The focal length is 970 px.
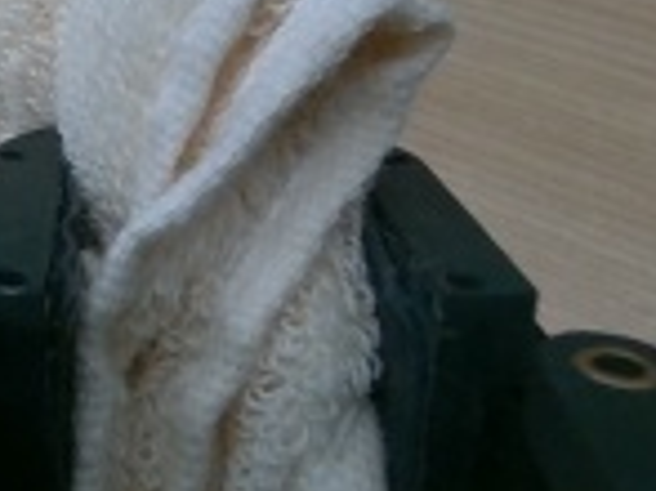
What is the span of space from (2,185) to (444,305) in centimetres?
4.0

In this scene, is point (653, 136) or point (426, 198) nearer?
point (426, 198)

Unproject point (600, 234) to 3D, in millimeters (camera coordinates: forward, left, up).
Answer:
(170, -42, 2)

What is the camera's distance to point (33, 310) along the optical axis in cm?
7.1

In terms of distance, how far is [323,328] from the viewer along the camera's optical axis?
8.7 centimetres

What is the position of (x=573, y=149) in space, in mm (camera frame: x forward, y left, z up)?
(178, -41, 17)

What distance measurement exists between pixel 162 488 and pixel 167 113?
1.28 inches

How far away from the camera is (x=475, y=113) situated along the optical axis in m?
0.184

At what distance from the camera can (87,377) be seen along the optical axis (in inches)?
3.27

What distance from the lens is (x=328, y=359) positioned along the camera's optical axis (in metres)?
0.087

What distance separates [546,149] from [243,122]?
106 millimetres

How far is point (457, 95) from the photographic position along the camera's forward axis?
0.186 m

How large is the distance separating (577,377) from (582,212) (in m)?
0.102

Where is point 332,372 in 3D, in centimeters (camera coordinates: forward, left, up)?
(8.7, 0.0, -1.1)

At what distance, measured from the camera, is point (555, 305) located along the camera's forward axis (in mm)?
166

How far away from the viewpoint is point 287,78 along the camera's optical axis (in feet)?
0.269

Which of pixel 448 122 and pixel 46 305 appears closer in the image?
pixel 46 305

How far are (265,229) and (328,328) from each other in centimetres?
1.0

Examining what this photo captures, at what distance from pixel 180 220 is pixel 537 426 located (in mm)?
31

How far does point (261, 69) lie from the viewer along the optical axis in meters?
0.083
